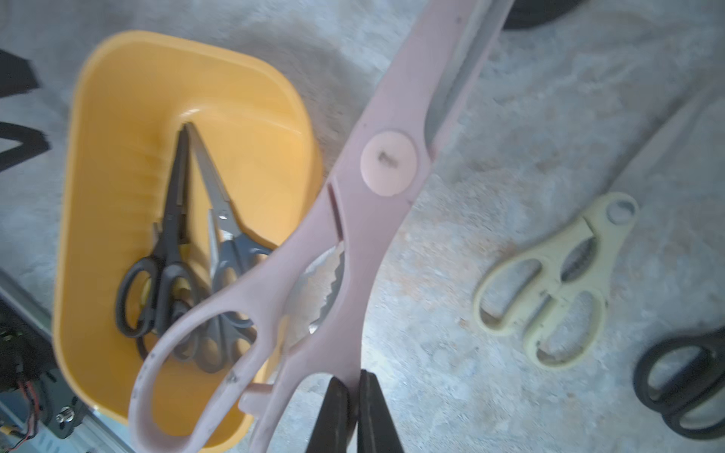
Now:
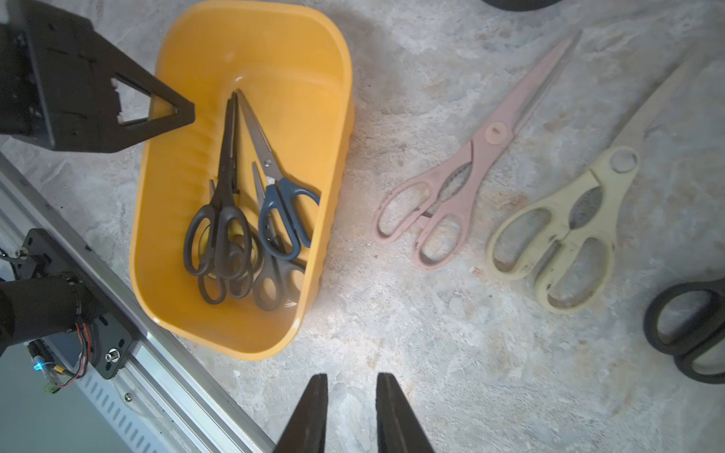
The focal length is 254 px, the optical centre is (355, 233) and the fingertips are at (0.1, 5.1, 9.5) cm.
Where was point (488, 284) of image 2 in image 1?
[474, 336]
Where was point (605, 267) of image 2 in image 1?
[597, 324]
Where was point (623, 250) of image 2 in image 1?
[616, 302]
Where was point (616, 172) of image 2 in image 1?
[612, 223]
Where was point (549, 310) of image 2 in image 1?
[538, 366]
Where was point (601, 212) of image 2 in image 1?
[595, 265]
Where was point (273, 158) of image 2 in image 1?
[230, 210]
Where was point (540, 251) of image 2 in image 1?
[529, 307]
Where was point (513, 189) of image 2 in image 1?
[502, 235]
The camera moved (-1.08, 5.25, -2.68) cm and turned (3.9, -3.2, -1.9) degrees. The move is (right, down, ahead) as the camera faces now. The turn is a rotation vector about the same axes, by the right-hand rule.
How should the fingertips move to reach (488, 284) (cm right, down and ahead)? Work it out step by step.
Same point in image 1: (474, 336)
Lens distortion: small
Without the rotation = (474, 336) rotated by (-3.9, 3.2, 1.9) degrees = (492, 365)
Shift in y = 365 - 284 = 81 px
Pixels from centre = 365 - 233 = 132 px
Depth = (focal length × move down - pixels from centre × move ahead) / shift = (254 × 5.25 - 132 × (-2.68)) / 81 = (1333.5 - (-353.76)) / 81 = 1687.26 / 81 = 20.8 cm
Right of the camera ≈ 11.0 cm
Down from the camera ≈ 3.9 cm
From the fingertips = (right, down, depth) - fingertips = (11.0, 3.9, 20.8) - (0.1, 5.1, 9.5) = (10.9, -1.2, 11.3) cm
Would the fingertips close on that exact spot? no
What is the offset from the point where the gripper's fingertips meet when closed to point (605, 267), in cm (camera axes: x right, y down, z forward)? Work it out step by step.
Same point in image 1: (597, 324)
Lens distortion: small
Without the rotation = (597, 324) rotated by (-3.9, 3.2, 1.9) degrees = (630, 359)
Shift in y = 359 - 267 = 92 px
Pixels from centre = 359 - 233 = 126 px
Depth = (focal length × move down - pixels from centre × move ahead) / shift = (254 × 5.25 - 126 × (-2.68)) / 92 = (1333.5 - (-337.68)) / 92 = 1671.18 / 92 = 18.2 cm
Right of the camera ≈ 18.0 cm
Down from the camera ≈ 2.3 cm
From the fingertips = (right, down, depth) - fingertips = (18.0, 2.3, 18.2) - (0.1, 5.1, 9.5) = (17.9, -2.8, 8.7) cm
Would the fingertips close on that exact spot? no
